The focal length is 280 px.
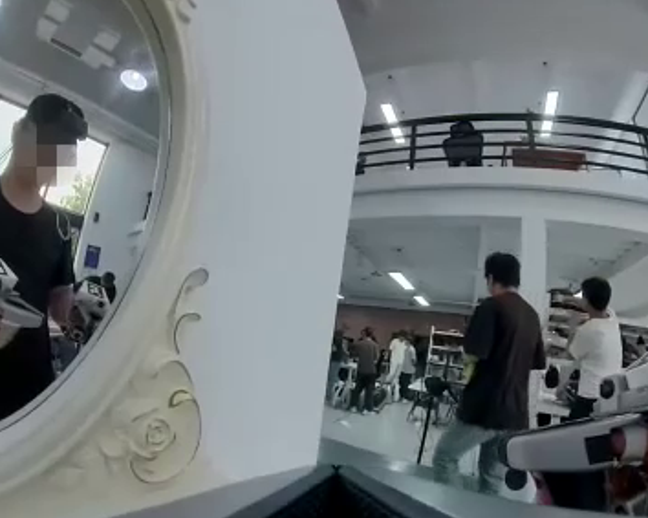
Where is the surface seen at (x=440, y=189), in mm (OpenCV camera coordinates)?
(1159, -743, 2721)

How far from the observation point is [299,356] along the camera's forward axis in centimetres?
64.1

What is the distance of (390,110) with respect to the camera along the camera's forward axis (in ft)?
15.691

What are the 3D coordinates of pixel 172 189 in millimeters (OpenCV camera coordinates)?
(-194, -96, 345)

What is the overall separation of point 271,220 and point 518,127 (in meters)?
3.611

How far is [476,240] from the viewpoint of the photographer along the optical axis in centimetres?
310.9

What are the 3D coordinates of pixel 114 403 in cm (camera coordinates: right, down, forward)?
(-24.8, 15.2, 24.8)

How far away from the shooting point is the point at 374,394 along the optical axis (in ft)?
14.262

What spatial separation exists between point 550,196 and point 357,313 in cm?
373.6

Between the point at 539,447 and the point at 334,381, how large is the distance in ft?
15.712

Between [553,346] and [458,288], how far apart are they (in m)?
2.478

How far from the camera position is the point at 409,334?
15.328ft

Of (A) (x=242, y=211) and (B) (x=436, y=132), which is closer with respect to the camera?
(A) (x=242, y=211)

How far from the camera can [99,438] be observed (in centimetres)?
22.5

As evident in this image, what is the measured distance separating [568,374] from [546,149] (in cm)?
241.7

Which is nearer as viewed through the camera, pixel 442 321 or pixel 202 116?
pixel 202 116

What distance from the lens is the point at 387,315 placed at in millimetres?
4924

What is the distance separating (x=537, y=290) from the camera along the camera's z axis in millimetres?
1934

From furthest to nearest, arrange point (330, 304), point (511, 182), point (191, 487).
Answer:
point (511, 182), point (330, 304), point (191, 487)

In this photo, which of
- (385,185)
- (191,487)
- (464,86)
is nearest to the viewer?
(191,487)

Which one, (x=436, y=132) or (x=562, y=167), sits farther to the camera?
(x=436, y=132)

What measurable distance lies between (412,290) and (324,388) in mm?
4041

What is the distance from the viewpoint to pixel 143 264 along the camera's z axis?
12.28 inches
